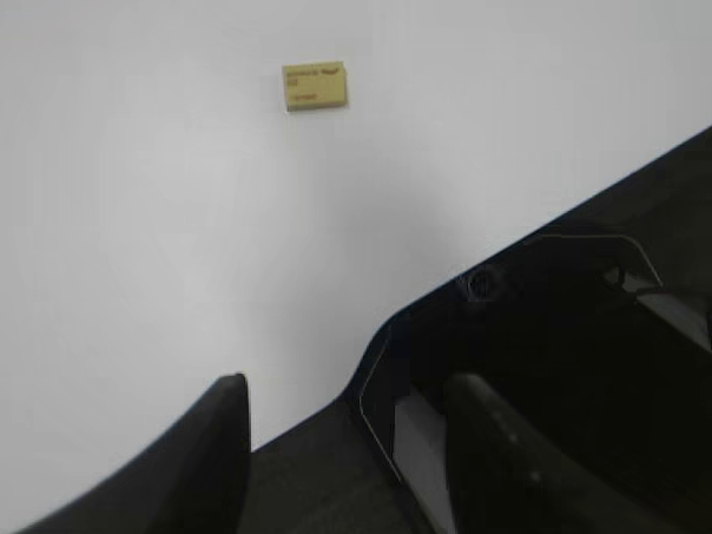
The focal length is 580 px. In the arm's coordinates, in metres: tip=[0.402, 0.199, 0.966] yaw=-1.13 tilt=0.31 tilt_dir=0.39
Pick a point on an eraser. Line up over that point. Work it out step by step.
Eraser: at (314, 86)
Spot straight below the gripper: (335, 300)
Error right in the image ≈ -0.012 m
Error up in the image ≈ 0.113 m
Image right, in the arm's axes = (cos(yaw), sin(yaw)) = (cos(-1.13), sin(-1.13)) = (0.427, -0.904)
Image up, in the arm's axes = (-sin(yaw), cos(yaw)) = (0.904, 0.427)
Move = error right × image right + error up × image up = -0.012 × (0.427, -0.904) + 0.113 × (0.904, 0.427) = (0.097, 0.059) m
New position = tip + move = (0.402, 0.199) + (0.097, 0.059) = (0.499, 0.258) m
Length of the move = √(0.097² + 0.059²) = 0.114 m
Lined up before moving (within 0.02 m)? 0.114 ≥ 0.02, so no
